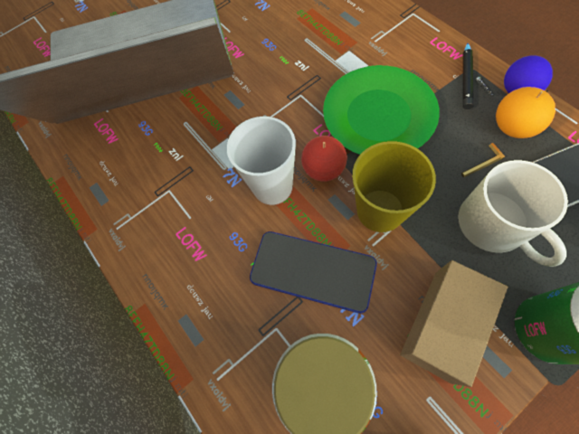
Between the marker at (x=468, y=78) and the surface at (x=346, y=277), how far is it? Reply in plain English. It comes to 35.1cm.
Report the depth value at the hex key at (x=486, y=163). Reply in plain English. Looks like 48.5cm.
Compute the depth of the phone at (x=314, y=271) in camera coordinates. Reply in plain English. Maybe 44.8cm.
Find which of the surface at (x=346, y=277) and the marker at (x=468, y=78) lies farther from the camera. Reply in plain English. The marker at (x=468, y=78), I'd say.
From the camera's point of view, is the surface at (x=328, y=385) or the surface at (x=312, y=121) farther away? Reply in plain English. The surface at (x=312, y=121) is further away.
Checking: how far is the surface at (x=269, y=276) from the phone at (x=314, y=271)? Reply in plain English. The distance is about 5.7cm.
